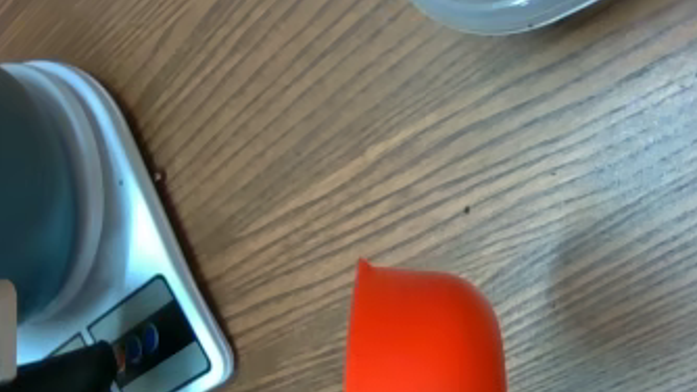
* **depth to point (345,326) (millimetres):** 310
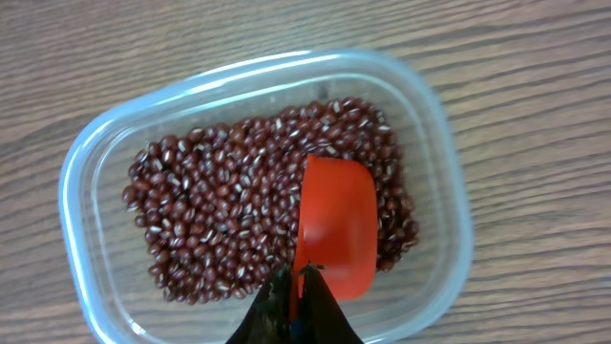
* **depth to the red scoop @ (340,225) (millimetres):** 119
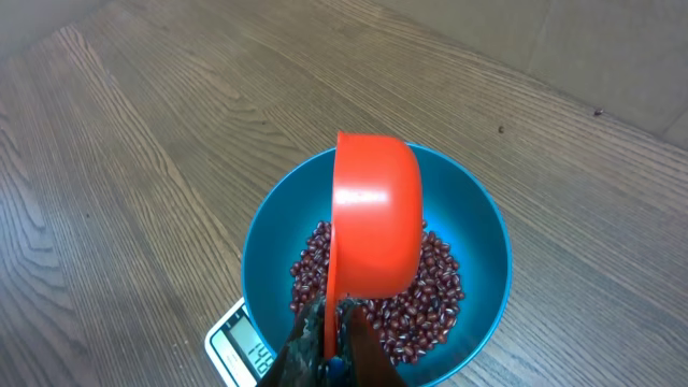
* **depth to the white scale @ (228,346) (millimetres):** 287
